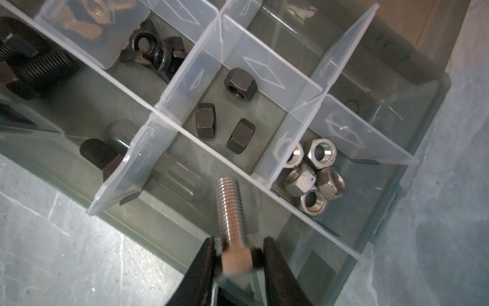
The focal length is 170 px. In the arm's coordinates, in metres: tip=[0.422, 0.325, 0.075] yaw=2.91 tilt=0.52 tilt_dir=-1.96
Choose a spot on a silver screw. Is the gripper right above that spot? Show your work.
Silver screw: at (233, 213)
Spot straight below the gripper: (237, 246)
Error right in the image ≈ -0.002 m
Error up in the image ≈ 0.019 m
Image right, in the arm's axes = (cos(yaw), sin(yaw)) = (cos(2.91), sin(2.91)) = (-0.973, 0.230)
Image up, in the arm's axes = (-sin(yaw), cos(yaw)) = (-0.230, -0.973)
Move = error right · image right + error up · image up = -0.002 · (-0.973, 0.230) + 0.019 · (-0.230, -0.973) = (-0.002, -0.019) m
Target = tip + move = (0.422, 0.325) + (-0.002, -0.019) = (0.420, 0.306) m
Distance to move = √((-0.002)² + (-0.019)²) = 0.019 m
Lined up (within 0.02 m)? 0.019 < 0.02, so yes
